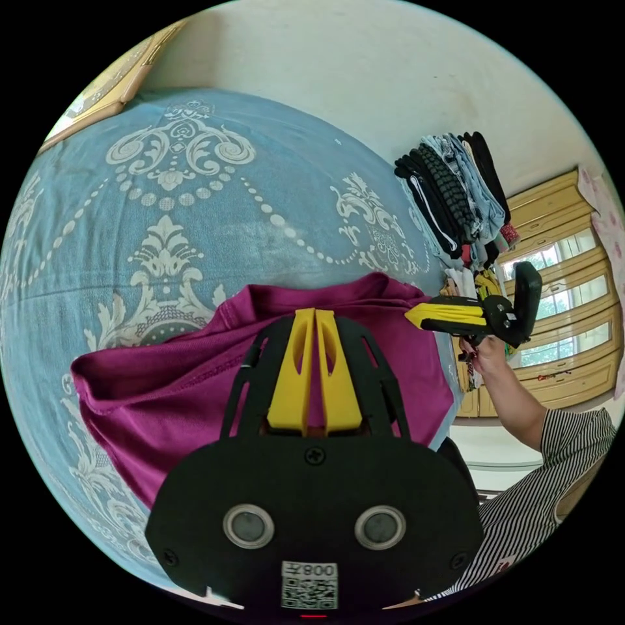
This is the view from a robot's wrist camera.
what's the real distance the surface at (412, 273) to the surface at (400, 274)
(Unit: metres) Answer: 0.104 m.
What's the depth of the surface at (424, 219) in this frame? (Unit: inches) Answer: 31.4 in.
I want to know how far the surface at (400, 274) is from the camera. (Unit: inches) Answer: 20.7 in.
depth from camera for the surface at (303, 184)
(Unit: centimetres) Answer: 37.1 cm.
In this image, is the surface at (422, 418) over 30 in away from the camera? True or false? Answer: False.
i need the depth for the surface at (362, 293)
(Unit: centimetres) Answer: 37.2 cm.
